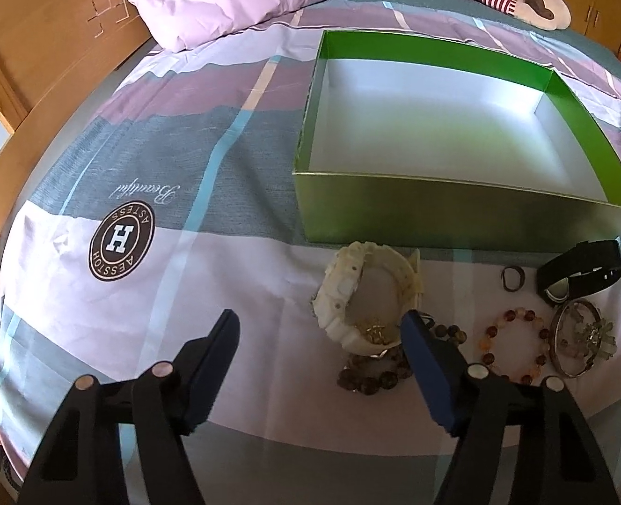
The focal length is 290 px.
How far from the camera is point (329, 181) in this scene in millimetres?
139

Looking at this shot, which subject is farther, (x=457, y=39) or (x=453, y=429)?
(x=457, y=39)

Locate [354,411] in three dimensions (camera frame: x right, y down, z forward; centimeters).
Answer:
(2.5, 9.3, 14.9)

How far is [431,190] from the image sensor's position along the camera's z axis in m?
0.135

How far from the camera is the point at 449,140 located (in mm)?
236

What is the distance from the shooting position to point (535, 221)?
14.3 cm

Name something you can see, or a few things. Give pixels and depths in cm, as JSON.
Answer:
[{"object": "green box", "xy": [458, 218], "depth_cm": 15.4}, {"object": "bedsheet", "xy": [84, 316], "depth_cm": 18.7}]

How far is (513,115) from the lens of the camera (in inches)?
9.87

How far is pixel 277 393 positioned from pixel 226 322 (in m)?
0.079

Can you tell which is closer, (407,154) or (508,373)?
(508,373)

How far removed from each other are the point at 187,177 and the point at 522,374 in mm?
312

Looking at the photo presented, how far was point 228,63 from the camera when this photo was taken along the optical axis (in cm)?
34.4

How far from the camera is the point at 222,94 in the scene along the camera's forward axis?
300mm

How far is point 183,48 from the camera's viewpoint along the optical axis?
387 mm

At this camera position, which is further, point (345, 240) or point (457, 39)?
point (457, 39)

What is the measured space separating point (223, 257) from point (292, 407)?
0.113 m

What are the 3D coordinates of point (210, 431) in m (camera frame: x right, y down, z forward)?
(-0.063, 0.113, 0.148)

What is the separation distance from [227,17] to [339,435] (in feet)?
1.977
